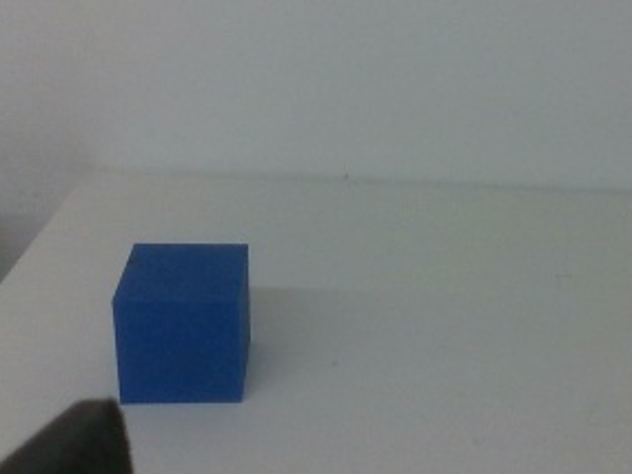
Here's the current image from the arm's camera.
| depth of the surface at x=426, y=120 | 63.5 centimeters |
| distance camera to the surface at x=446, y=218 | 62.2 centimeters |
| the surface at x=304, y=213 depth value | 63.3 centimeters |
